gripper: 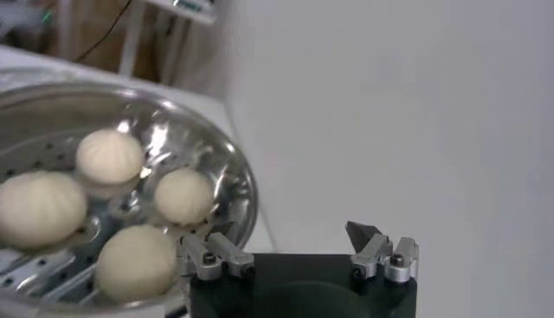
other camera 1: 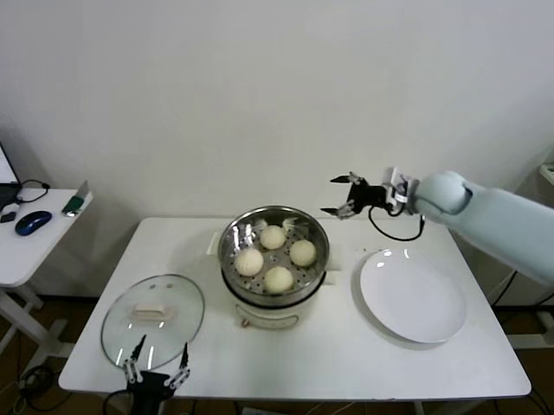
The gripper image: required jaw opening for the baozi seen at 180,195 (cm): 7.3
